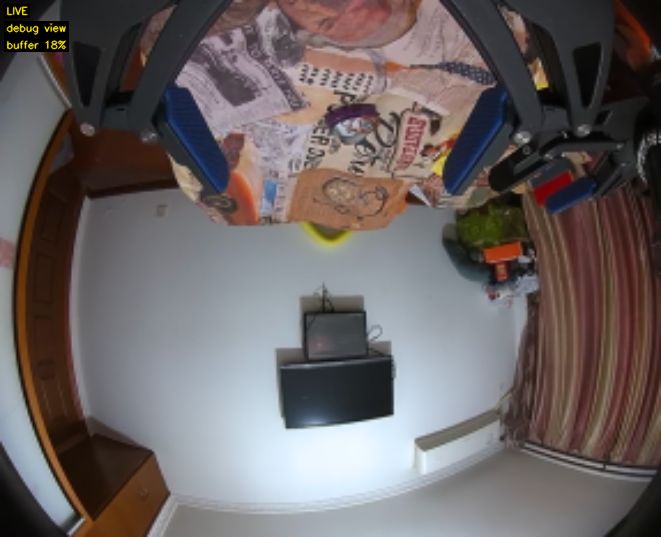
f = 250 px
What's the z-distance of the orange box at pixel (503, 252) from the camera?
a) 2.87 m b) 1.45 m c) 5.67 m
b
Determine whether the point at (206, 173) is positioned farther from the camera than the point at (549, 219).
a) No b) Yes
a
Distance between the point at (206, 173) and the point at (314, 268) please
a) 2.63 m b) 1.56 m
b
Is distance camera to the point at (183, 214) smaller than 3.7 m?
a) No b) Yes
b
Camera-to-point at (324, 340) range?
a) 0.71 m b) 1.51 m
b
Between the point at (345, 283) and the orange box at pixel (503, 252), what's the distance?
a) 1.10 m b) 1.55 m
a
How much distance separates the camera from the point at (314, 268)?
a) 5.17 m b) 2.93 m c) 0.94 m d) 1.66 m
d
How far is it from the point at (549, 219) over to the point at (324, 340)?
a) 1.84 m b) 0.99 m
a
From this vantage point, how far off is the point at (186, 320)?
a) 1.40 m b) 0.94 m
a
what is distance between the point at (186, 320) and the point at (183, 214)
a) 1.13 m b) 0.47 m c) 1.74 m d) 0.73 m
d
